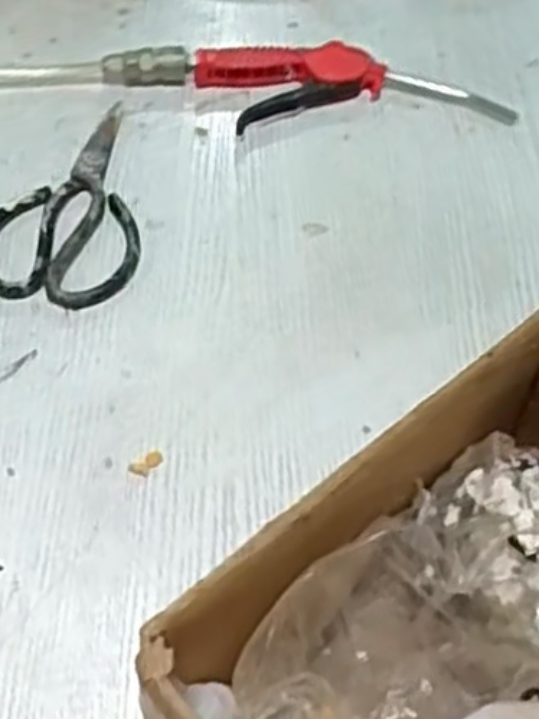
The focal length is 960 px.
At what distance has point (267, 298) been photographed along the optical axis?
58.8cm

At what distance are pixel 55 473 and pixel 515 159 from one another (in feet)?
1.321

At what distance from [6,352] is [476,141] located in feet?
1.237

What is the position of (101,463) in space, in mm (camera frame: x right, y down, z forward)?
(-89, 55, 501)

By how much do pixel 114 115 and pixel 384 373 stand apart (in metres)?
0.284

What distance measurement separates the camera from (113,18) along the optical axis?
2.504ft

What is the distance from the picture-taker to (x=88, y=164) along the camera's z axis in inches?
25.16

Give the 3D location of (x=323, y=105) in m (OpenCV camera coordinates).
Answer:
(0.040, -0.188, 0.717)

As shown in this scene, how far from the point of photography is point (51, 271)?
577 mm

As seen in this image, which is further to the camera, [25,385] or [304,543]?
[25,385]

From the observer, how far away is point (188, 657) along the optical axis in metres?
0.347

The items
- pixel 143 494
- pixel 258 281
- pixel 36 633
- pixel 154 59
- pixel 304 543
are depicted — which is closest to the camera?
pixel 304 543

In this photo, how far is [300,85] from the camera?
721 millimetres

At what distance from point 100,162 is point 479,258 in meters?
0.258

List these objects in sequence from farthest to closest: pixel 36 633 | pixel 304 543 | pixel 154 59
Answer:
pixel 154 59, pixel 36 633, pixel 304 543

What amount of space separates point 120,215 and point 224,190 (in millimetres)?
74

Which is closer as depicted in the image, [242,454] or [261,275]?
[242,454]

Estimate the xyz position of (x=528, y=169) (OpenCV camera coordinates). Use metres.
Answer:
(0.181, -0.134, 0.690)

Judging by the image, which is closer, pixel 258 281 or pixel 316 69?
pixel 258 281

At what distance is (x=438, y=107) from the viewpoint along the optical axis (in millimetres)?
736

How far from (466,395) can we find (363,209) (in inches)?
10.76

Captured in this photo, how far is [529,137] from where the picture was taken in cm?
71.0

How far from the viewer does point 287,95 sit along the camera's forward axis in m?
0.710
